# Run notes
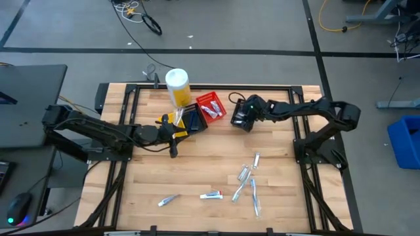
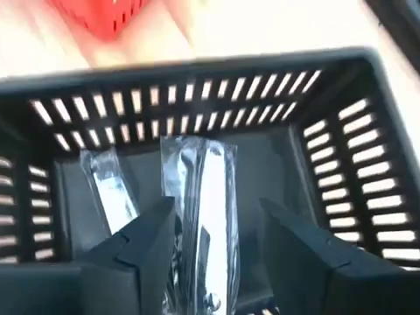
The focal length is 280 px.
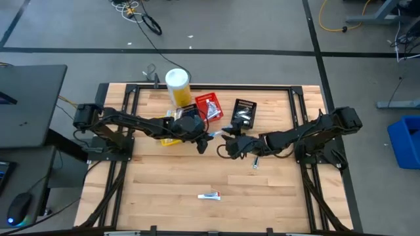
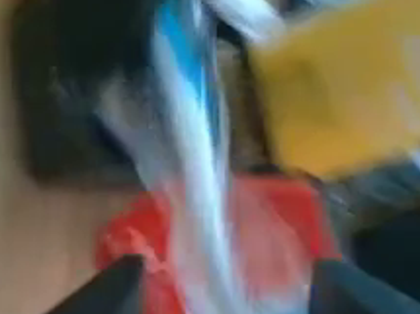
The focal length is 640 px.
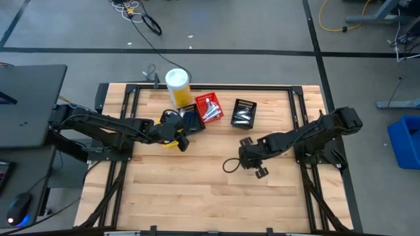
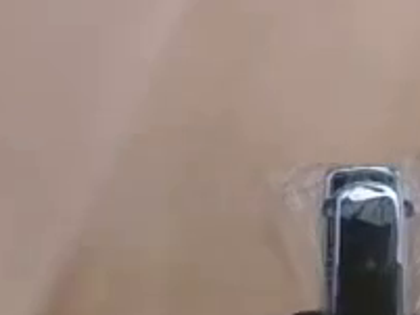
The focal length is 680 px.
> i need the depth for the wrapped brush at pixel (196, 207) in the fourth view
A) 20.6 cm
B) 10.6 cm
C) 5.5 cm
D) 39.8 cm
B
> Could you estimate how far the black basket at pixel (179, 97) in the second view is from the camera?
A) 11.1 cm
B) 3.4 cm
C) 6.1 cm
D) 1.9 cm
A
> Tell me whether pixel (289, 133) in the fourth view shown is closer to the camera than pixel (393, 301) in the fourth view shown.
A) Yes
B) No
B
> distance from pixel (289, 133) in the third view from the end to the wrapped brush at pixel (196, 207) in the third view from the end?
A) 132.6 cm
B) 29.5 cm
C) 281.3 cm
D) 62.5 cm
B
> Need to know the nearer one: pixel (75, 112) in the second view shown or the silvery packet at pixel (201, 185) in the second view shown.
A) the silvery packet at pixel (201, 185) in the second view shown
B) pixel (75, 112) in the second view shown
B
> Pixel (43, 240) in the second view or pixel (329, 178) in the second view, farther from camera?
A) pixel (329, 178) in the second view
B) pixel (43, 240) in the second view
A
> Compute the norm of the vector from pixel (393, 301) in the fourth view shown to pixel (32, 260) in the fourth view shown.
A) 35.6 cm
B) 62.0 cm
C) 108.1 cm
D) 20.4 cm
D
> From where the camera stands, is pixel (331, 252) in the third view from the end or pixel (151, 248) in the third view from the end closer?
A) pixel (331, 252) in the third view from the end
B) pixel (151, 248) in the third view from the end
B
